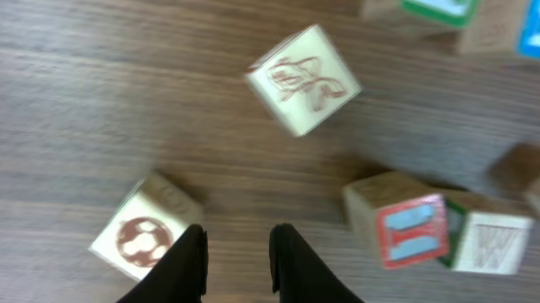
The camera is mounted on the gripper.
> Lining up with the cube at x=304, y=84 — what's the left/right and up/down move for the gripper (cm)? Roughly is fine.
Right by 2 centimeters / up by 4 centimeters
> Looking down the gripper's axis, how far ahead of the tips is the cube at x=304, y=84 (cm)? Roughly is fine.
Approximately 4 centimeters
